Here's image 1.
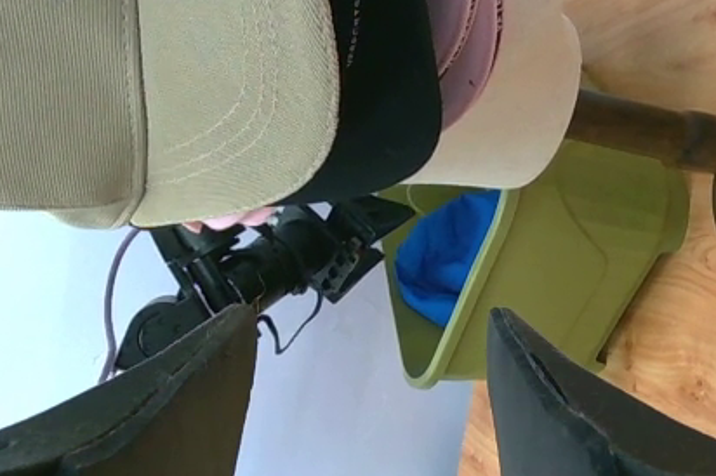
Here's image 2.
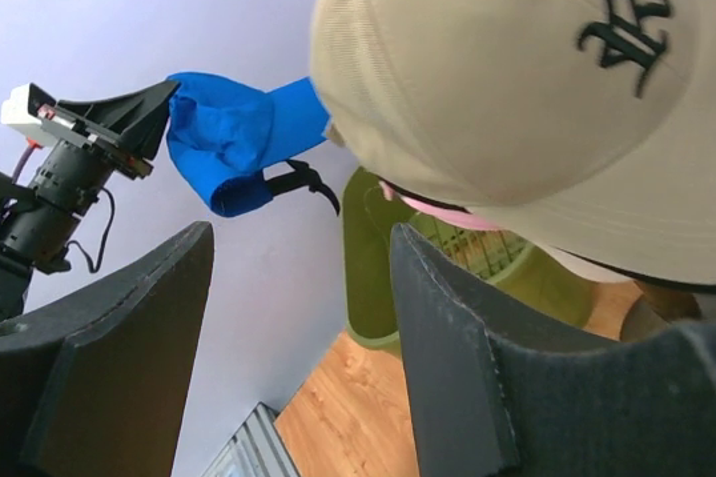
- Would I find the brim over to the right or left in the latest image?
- right
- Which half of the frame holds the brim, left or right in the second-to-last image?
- left
